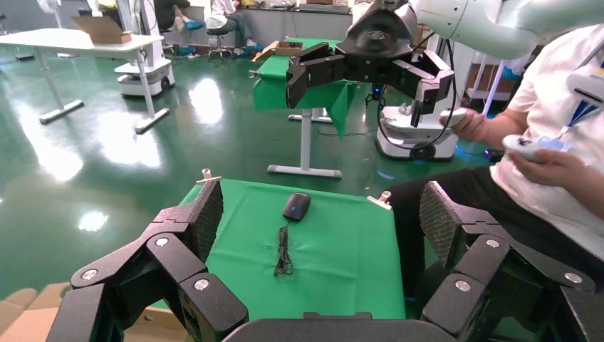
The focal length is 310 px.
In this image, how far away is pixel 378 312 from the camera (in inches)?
26.16

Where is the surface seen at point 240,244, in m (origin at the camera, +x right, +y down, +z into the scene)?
(-0.162, 0.180, 0.806)

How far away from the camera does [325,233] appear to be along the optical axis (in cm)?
85.5

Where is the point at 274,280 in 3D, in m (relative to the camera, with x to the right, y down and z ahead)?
(-0.065, 0.246, 0.721)

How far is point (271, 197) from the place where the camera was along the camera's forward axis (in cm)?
96.7

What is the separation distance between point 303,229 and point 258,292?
229 millimetres

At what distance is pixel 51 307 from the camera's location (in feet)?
1.907

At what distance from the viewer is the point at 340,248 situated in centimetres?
81.3

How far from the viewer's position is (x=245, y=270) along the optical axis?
0.739m

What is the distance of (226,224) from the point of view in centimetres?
86.2

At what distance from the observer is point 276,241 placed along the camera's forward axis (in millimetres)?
820

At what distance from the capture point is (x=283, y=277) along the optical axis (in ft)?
2.393

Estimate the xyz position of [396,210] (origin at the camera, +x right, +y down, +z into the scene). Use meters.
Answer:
(0.284, 0.109, 0.941)
